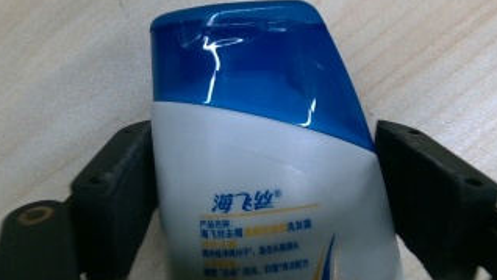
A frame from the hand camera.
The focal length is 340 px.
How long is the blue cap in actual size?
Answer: 45 mm
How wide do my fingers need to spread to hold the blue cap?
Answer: 26 mm
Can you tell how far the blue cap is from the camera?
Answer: 73 mm
